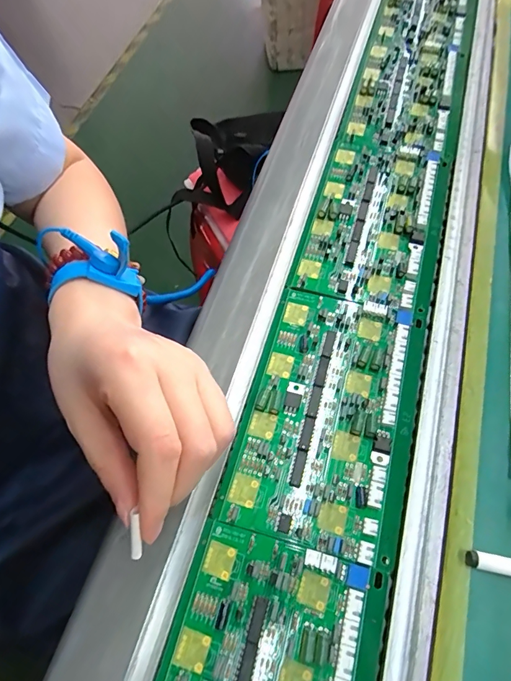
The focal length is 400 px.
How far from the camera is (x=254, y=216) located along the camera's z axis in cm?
29.8

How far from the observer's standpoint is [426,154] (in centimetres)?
33.1

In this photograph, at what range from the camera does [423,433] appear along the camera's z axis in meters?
0.228

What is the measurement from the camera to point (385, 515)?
211 millimetres

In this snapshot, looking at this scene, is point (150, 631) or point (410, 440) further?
point (410, 440)

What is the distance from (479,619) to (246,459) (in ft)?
0.444

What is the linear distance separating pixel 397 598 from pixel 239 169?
0.599 metres

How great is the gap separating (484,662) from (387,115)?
39.5 centimetres

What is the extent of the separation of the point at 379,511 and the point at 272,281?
0.159 metres

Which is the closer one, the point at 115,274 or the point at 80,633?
the point at 80,633

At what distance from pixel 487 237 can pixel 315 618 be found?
10.12 inches

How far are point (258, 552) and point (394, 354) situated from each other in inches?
5.53

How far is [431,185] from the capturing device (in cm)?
31.2

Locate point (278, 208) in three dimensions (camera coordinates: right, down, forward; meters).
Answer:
(0.018, -0.098, 0.304)

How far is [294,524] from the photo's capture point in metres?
0.211

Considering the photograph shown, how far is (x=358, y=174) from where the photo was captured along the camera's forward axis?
0.329 metres

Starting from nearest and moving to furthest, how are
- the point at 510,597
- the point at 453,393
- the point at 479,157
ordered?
the point at 510,597
the point at 453,393
the point at 479,157

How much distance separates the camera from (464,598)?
180 mm

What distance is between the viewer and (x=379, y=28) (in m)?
0.427

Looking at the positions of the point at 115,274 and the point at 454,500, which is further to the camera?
the point at 115,274

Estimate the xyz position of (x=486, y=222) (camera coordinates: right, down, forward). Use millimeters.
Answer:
(161, -82, 278)

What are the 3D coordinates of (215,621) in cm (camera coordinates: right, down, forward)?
(-2.0, 13.9, 19.3)

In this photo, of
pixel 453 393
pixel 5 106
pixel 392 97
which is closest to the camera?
pixel 453 393
